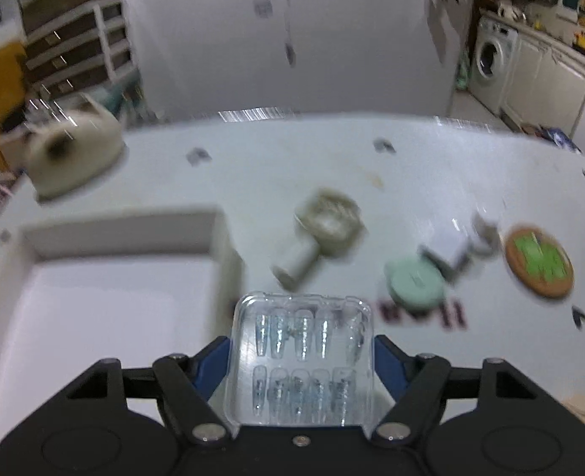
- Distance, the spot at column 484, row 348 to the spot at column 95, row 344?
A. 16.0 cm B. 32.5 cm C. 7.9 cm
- B. 32.5 cm
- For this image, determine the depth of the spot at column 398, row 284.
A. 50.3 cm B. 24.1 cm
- B. 24.1 cm
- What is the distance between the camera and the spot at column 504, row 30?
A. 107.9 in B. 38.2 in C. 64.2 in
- C. 64.2 in
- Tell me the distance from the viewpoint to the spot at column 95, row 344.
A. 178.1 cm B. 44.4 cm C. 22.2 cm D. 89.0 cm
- C. 22.2 cm
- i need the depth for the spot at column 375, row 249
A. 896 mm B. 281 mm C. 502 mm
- B. 281 mm
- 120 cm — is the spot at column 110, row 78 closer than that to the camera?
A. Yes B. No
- A. Yes
